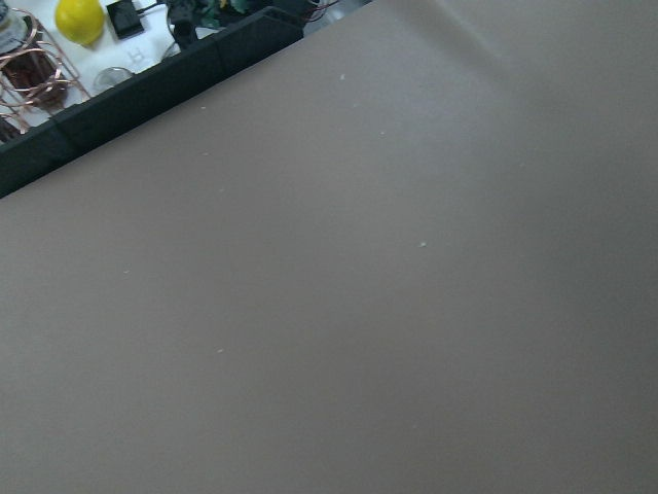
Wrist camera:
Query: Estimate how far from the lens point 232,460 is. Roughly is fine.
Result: 383mm.
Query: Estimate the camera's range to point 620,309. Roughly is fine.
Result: 449mm.
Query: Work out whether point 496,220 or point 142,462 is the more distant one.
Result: Point 496,220.
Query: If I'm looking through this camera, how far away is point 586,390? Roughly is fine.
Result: 419mm.
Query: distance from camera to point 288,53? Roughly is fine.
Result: 546mm.
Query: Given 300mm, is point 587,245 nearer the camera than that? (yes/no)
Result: No.
